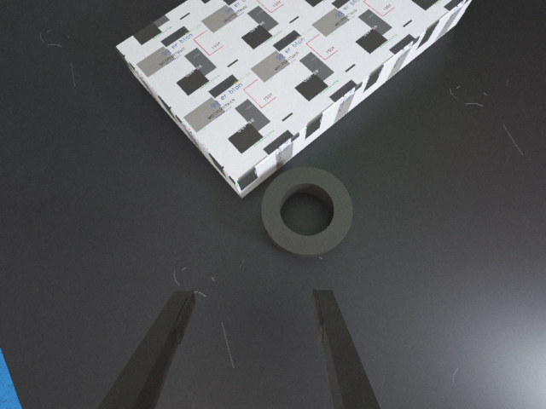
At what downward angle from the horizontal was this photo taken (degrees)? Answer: 74 degrees.
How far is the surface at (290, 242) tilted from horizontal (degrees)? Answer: 0 degrees.
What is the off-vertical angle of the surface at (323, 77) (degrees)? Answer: 90 degrees.
